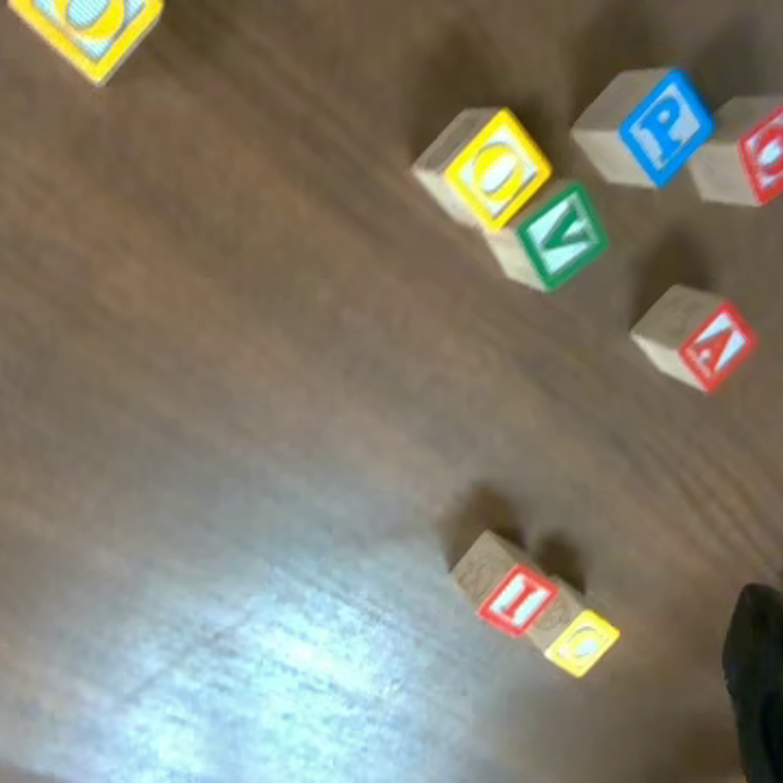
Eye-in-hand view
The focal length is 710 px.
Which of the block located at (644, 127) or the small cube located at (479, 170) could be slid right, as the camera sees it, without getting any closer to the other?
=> the block
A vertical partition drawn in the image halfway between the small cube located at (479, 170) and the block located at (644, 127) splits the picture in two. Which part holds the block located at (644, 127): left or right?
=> right
